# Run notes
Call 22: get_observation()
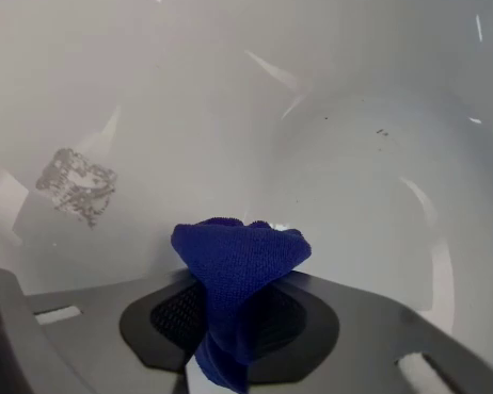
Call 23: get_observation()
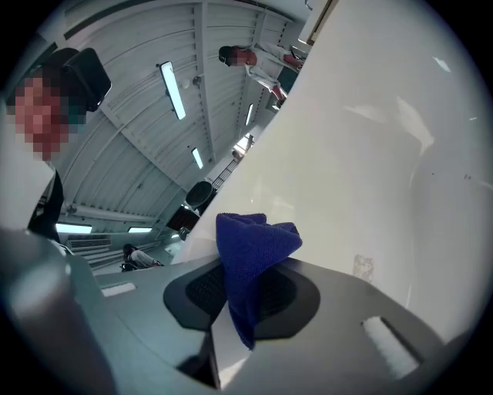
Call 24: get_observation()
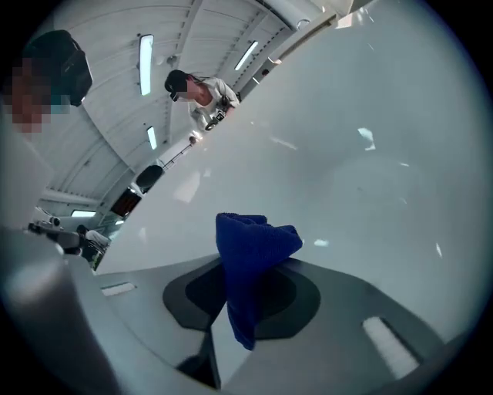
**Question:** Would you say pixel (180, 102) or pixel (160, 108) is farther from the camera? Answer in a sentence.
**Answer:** Comparing how far pixel (180, 102) and pixel (160, 108) are from the camera, the farther is pixel (180, 102).

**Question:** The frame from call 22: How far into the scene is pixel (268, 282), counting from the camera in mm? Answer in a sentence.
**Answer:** From where the picture was taken, pixel (268, 282) is about 78 millimeters away.

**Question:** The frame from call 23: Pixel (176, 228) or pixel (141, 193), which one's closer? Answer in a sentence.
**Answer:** The nearer to the camera, of pixel (141, 193) and pixel (176, 228), is pixel (141, 193).

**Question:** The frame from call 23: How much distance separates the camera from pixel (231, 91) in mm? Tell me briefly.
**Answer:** The depth at pixel (231, 91) is 2902 millimeters.

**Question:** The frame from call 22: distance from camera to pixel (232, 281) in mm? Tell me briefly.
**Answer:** Along the camera's viewing axis, pixel (232, 281) is 75 millimeters out.

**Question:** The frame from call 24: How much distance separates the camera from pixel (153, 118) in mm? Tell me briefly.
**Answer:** The camera sees pixel (153, 118) at a depth of 2439 millimeters.

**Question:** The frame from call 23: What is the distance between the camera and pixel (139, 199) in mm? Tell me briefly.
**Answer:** In camera coordinates, pixel (139, 199) has a depth of 2614 millimeters.

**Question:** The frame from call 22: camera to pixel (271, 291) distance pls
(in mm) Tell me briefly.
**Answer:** The depth at pixel (271, 291) is 80 millimeters.

